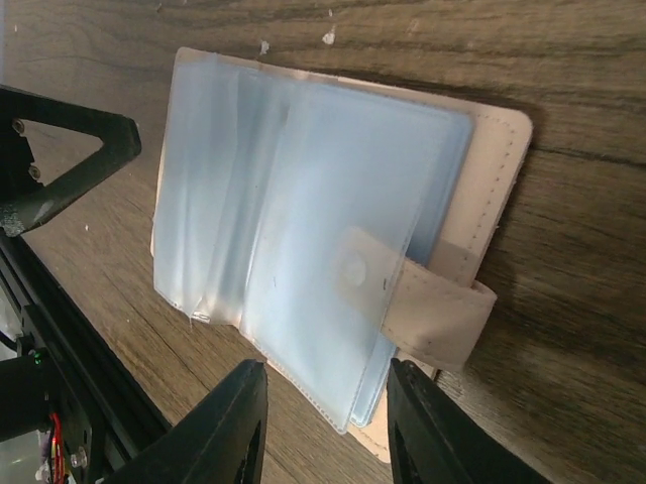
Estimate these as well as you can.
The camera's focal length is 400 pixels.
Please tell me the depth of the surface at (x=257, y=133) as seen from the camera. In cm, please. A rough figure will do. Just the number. 14
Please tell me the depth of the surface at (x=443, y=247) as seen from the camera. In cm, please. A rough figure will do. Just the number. 10
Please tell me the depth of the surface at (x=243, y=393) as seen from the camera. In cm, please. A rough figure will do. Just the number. 8
